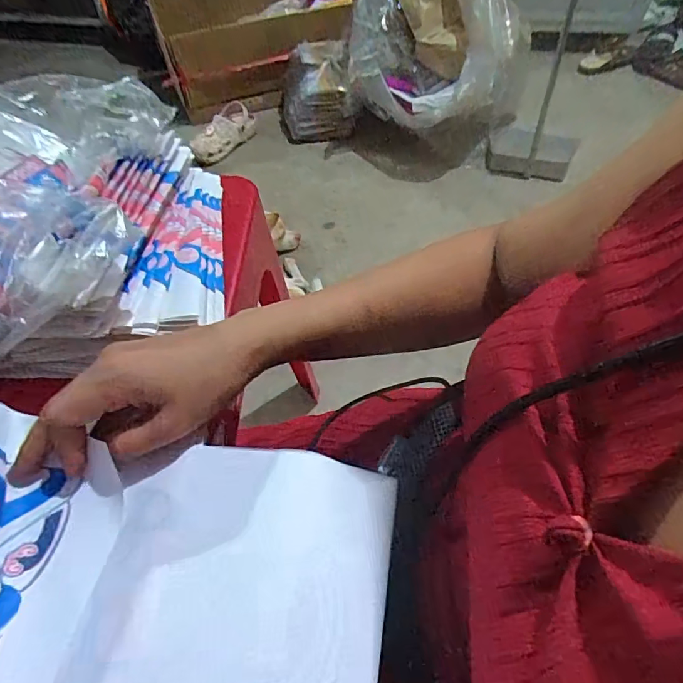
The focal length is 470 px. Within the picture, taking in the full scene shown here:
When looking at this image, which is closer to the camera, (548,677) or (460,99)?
(548,677)

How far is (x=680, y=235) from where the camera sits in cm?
16.7

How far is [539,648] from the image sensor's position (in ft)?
0.526

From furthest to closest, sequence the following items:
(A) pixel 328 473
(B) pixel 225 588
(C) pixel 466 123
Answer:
(C) pixel 466 123
(A) pixel 328 473
(B) pixel 225 588

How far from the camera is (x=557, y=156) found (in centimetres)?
131.8

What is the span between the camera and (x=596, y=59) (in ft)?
5.609

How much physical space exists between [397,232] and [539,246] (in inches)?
37.58

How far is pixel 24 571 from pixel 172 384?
0.425 ft

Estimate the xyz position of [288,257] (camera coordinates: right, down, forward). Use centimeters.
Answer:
(-12.8, -20.3, 113.0)

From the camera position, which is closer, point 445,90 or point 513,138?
point 445,90

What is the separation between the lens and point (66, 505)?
0.930 ft

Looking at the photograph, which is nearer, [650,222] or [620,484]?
[620,484]

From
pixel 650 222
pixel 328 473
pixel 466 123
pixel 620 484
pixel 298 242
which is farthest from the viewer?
pixel 466 123

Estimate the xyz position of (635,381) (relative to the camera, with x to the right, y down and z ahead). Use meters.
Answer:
(0.100, 0.014, 0.158)

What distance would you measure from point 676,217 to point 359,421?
1.243ft

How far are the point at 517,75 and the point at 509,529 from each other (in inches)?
60.03

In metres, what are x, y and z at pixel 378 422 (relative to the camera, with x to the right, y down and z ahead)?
(0.040, 0.087, 0.501)

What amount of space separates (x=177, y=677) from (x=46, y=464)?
15.5cm

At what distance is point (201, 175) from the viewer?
462 millimetres

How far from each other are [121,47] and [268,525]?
2.231 meters

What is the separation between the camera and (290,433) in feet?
1.866

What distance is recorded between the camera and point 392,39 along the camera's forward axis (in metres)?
1.283

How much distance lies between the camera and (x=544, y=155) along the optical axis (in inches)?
52.12
